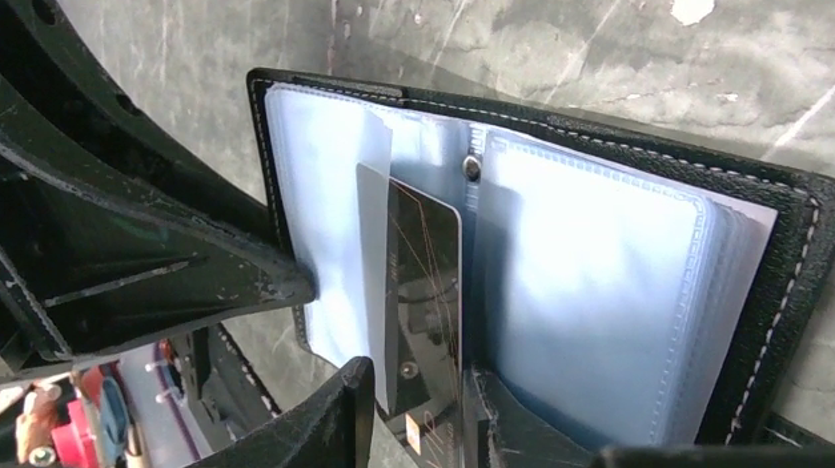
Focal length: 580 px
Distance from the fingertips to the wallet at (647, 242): 7.1 centimeters.
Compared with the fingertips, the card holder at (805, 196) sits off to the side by 5.9 centimeters to the right.
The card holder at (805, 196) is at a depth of 8.3 centimeters.
